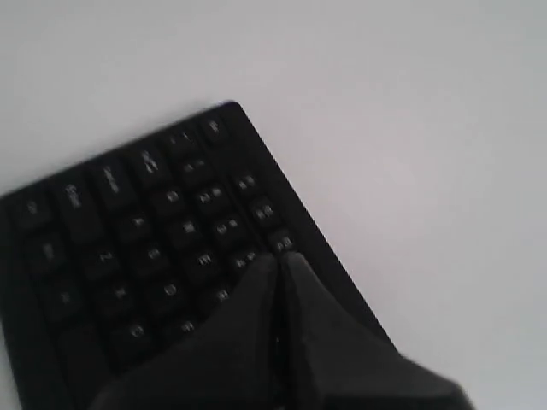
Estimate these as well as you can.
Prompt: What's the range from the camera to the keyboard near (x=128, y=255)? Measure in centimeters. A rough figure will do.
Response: About 19 cm

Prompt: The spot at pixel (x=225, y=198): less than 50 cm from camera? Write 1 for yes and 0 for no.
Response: 1

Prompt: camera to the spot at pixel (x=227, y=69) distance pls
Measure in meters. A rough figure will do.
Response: About 0.26 m

